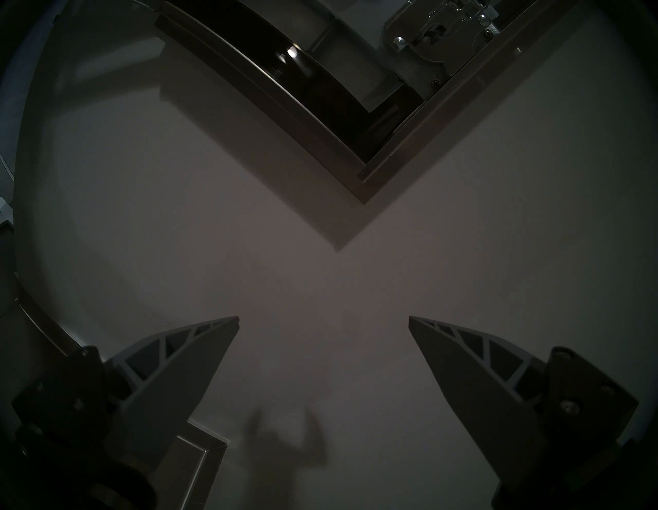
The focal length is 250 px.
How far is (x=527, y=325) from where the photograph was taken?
356mm

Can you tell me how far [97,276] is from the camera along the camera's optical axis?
43.0cm

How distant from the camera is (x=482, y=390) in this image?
0.06m

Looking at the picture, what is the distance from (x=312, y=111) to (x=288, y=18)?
0.312ft

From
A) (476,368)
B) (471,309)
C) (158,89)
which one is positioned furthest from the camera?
(471,309)

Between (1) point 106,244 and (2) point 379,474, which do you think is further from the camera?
(2) point 379,474

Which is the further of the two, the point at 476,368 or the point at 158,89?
the point at 158,89

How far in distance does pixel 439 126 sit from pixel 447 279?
20.2cm

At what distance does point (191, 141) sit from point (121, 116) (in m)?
0.12

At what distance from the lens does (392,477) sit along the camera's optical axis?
0.55m

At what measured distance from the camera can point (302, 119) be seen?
0.22 metres

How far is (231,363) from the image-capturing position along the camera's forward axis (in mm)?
491

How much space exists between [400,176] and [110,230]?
46.2 cm

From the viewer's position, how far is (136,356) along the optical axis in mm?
67

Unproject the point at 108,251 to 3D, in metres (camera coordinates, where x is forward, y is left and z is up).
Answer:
(0.397, 0.387, 0.003)

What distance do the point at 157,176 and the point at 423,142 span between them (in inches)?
13.64

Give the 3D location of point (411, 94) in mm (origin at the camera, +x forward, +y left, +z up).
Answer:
(212, -79, 144)

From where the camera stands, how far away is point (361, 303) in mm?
382

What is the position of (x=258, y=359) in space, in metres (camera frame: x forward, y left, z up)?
(0.475, 0.130, -0.209)

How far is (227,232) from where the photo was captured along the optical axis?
351 millimetres

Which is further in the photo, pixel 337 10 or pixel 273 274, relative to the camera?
pixel 273 274

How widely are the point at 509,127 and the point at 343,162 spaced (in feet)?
0.64

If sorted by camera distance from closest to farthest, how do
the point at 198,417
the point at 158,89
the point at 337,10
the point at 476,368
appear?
the point at 476,368
the point at 337,10
the point at 158,89
the point at 198,417
